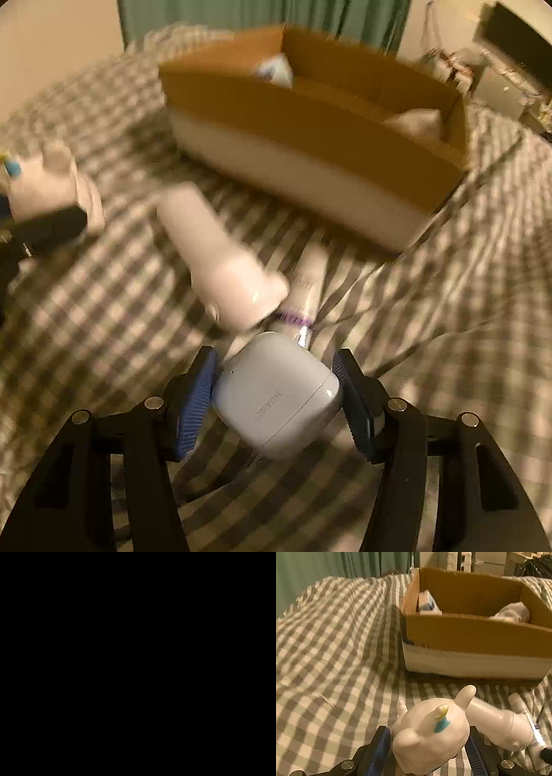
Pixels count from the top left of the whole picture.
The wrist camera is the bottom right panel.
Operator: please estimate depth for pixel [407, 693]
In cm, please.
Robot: 22.5 cm
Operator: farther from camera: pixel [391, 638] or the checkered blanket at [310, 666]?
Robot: pixel [391, 638]
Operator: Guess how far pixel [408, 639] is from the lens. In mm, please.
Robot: 207 mm
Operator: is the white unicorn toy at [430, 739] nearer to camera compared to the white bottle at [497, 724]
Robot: yes
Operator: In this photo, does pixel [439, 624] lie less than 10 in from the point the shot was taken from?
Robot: yes
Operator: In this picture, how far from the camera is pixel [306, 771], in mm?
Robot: 98 mm
